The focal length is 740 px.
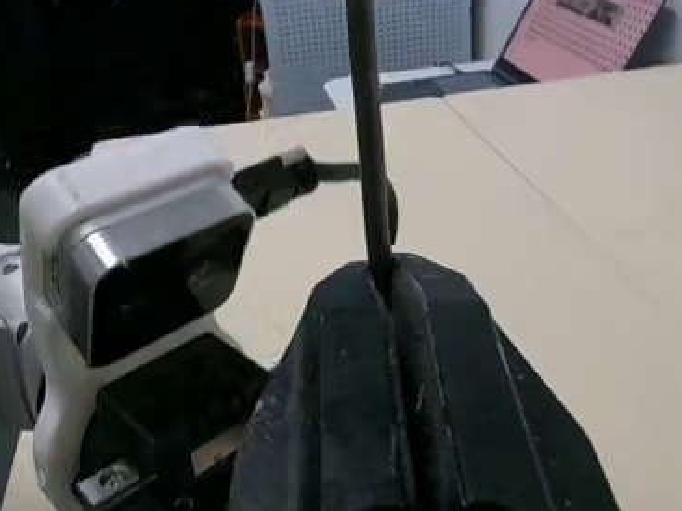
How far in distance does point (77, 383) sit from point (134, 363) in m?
0.014

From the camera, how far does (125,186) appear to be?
152 mm

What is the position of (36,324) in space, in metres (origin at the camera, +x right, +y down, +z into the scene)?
(-0.070, 0.016, 0.166)

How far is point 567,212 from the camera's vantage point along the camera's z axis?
53.3 cm

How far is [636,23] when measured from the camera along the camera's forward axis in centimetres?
87.4

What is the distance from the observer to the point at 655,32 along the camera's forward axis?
2.947 ft

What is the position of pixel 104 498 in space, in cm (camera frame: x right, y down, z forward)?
(-5.2, 5.4, 16.3)

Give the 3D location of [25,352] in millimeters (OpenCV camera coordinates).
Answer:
(-98, 30, 226)

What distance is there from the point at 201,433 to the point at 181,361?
2.1 centimetres

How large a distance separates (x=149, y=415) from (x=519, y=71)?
35.32 inches

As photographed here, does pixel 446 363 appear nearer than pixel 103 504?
Yes

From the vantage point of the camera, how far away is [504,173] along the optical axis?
59.0cm

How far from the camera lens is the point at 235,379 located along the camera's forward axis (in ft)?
0.622

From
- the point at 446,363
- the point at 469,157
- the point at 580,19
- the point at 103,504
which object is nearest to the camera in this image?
the point at 446,363

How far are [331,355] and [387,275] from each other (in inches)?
0.79

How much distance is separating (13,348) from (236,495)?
192mm

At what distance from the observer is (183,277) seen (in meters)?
0.163

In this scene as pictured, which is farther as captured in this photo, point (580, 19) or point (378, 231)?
point (580, 19)

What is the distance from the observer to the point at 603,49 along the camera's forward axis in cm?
89.6

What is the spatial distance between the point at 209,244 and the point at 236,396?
0.151ft

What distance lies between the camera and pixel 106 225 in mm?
147

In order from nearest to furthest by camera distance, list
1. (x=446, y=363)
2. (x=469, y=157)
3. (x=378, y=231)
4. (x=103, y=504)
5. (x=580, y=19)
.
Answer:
(x=446, y=363)
(x=378, y=231)
(x=103, y=504)
(x=469, y=157)
(x=580, y=19)
